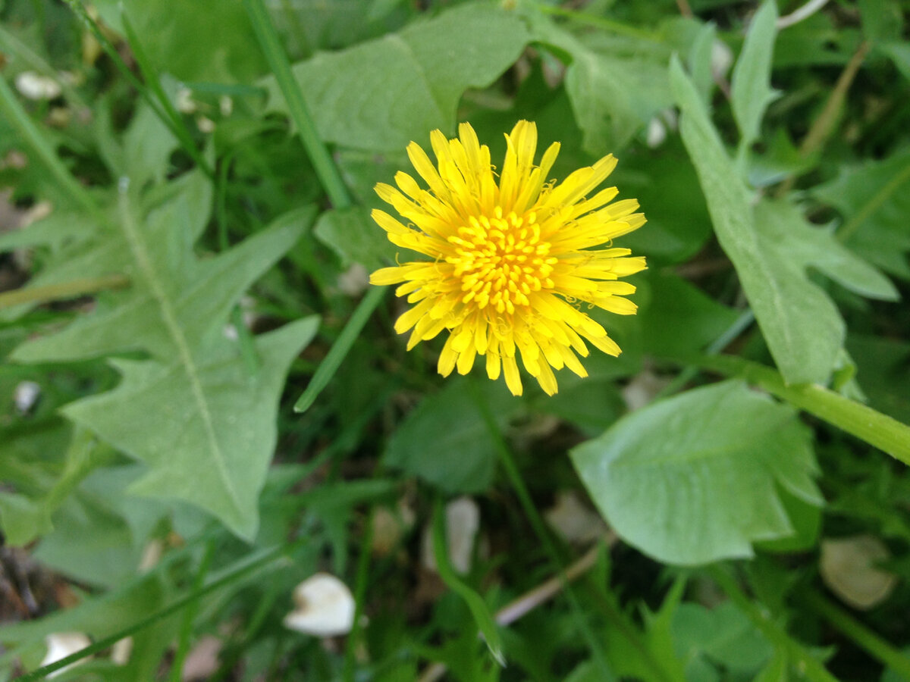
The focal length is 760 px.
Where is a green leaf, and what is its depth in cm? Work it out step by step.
Location: (183, 354)
Edge pixels: (156, 190), (238, 533)
Apparent size = sqrt((238 - 156)^2 + (533 - 190)^2) = 353 px
Real size ≈ 5.9 cm
Distance from the camera = focal length * real size / apparent size = 760 * 5.9 / 353 = 12.7 cm
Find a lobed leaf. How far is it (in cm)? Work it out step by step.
Location: (701, 473)
Edge pixels: (588, 489), (814, 458)
Apparent size = sqrt((814 - 588)^2 + (489 - 458)^2) = 228 px
Real size ≈ 3.7 cm
Distance from the camera = focal length * real size / apparent size = 760 * 3.7 / 228 = 12.3 cm
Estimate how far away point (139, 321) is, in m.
0.134
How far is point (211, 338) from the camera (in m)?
0.129
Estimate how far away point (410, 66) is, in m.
0.112
